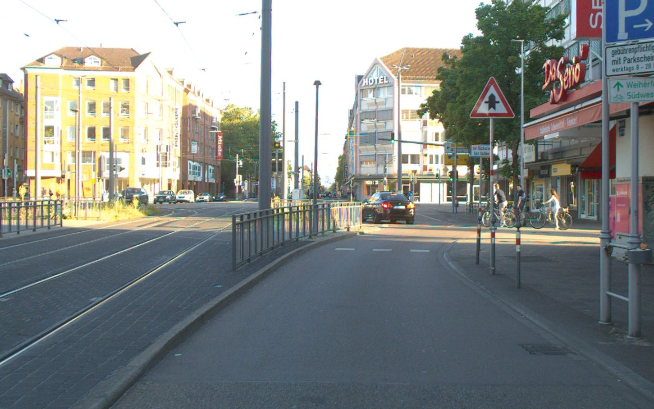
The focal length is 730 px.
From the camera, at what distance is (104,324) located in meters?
8.02

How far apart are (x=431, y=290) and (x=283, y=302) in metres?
2.59

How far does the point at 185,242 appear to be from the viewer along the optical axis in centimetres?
2041

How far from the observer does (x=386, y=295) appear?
11012mm

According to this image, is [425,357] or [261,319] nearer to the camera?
[425,357]

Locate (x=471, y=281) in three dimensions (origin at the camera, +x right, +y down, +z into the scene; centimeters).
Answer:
(258, 130, 1290)

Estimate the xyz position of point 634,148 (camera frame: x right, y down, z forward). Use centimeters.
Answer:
(701, -121, 1626)

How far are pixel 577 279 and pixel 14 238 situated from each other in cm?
1607

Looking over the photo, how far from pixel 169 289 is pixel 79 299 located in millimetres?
1312

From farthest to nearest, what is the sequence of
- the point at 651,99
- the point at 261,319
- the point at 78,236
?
the point at 78,236, the point at 261,319, the point at 651,99

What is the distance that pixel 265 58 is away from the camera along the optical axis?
765 inches

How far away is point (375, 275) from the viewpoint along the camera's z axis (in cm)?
1359

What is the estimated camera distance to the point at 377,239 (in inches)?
898

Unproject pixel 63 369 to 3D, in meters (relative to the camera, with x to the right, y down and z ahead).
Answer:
(-2.15, 1.28, 6.08)

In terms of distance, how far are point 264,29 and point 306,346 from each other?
44.5 feet

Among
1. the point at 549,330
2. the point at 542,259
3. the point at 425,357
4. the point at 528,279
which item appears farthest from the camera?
the point at 542,259

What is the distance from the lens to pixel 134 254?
16555 millimetres

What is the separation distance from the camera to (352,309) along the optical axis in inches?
378

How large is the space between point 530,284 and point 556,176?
3718 cm

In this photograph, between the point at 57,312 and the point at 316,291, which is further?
the point at 316,291

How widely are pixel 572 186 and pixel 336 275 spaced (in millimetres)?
35048

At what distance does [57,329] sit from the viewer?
799 centimetres

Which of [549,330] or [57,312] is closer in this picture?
[549,330]
